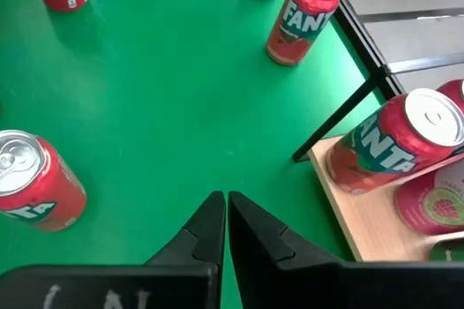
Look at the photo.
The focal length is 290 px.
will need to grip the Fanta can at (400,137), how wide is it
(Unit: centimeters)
6.6 cm
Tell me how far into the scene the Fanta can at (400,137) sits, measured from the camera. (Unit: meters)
0.231 m
